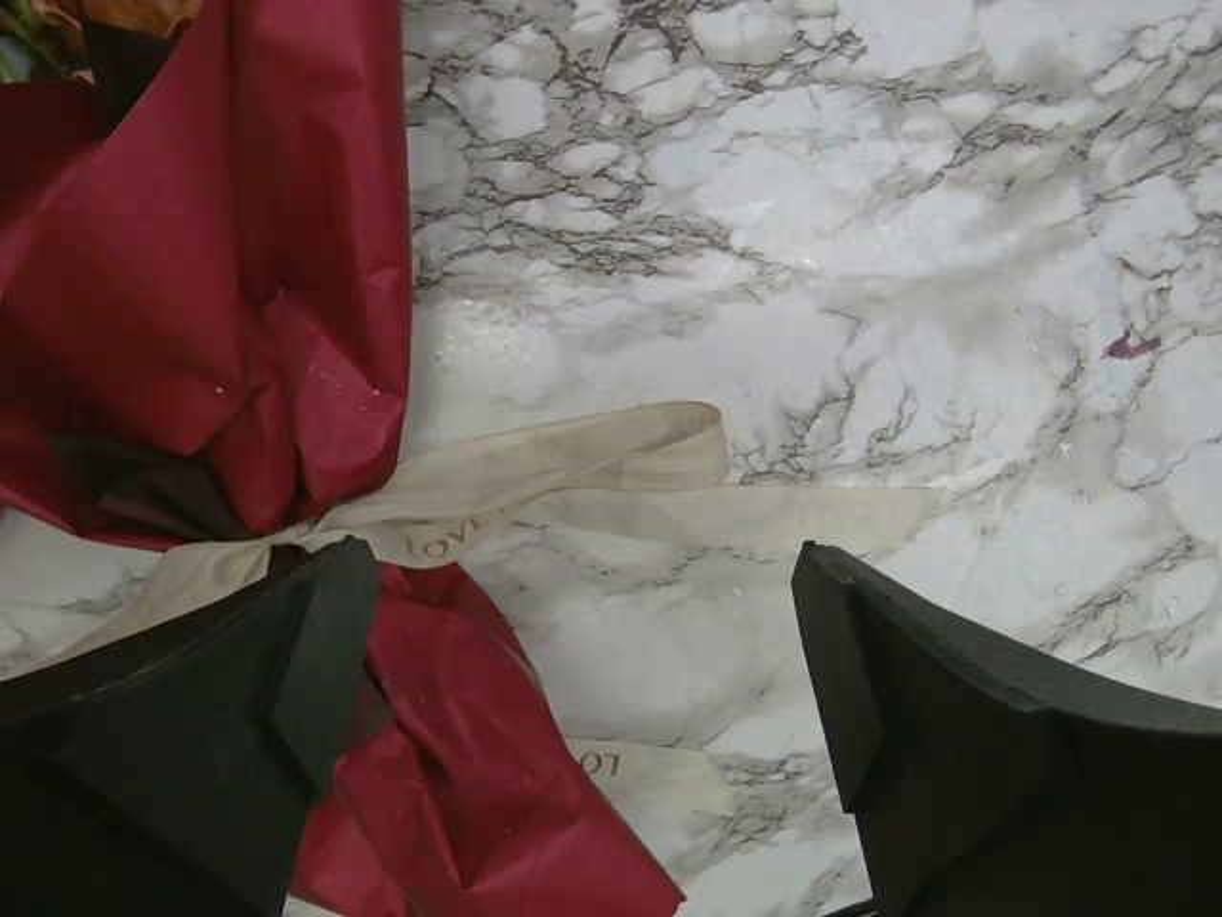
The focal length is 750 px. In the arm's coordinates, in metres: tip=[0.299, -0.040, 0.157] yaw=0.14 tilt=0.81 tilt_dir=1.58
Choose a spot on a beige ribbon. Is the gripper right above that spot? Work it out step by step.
Beige ribbon: pixel (638, 472)
Spot straight below the gripper: (551, 493)
Offset right in the picture: about 0.031 m
Offset up in the picture: about 0.008 m
Picture right, in the arm's axes = (cos(yaw), sin(yaw)) = (cos(0.14), sin(0.14)) = (0.990, 0.140)
Picture up, in the arm's axes = (-sin(yaw), cos(yaw)) = (-0.140, 0.990)
Move = offset right * picture right + offset up * picture up = 0.031 * (0.990, 0.140) + 0.008 * (-0.140, 0.990) = (0.030, 0.012) m
Target = tip + move = (0.299, -0.040) + (0.030, 0.012) = (0.329, -0.028) m
Distance to move = sqrt(0.030^2 + 0.012^2) = 0.032 m
Lined up (within 0.02 m)? 0.032 >= 0.02, so no
